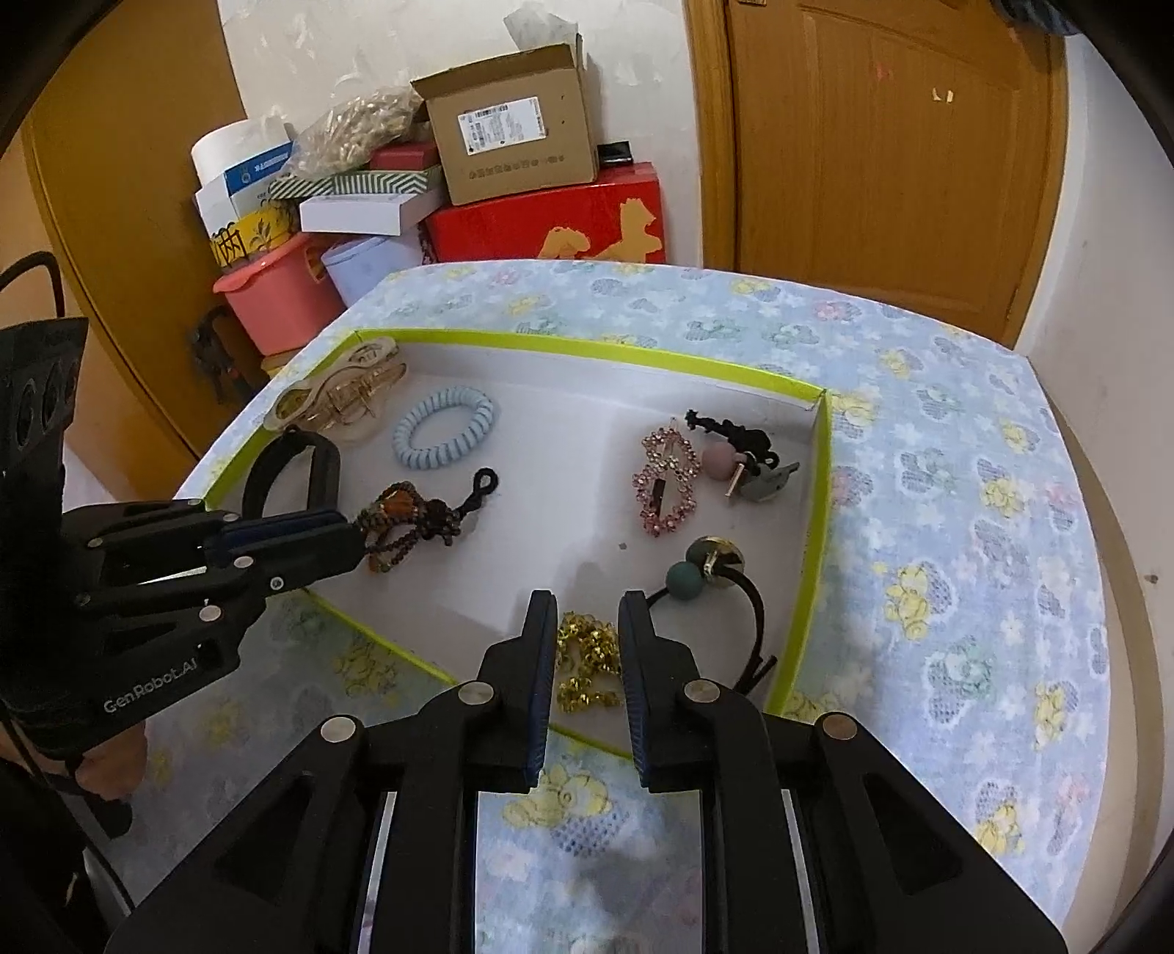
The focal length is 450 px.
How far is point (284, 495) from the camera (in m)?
0.20
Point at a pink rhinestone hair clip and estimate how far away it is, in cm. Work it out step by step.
Position in the image: (670, 455)
Endpoints: (632, 477), (691, 485)
Size in the image = √((691 - 632)² + (485 - 477)²) = 60 px
Actual size ≈ 2.4 cm
Distance = focal length × actual size / size in the image = 450 × 2.4 / 60 = 18.0 cm
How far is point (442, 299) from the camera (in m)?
0.33
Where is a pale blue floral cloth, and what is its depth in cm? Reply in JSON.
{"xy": [960, 627], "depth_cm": 12.1}
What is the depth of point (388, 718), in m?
0.14
